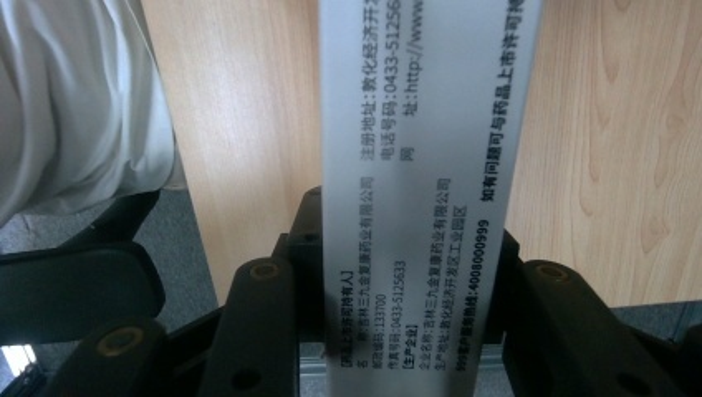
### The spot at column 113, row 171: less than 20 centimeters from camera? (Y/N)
N

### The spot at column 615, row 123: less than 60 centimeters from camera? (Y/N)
Y

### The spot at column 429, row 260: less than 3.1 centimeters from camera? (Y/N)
N

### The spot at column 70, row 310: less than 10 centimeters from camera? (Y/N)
N

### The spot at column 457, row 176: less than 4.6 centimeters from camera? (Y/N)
N

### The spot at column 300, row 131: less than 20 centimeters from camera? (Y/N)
N

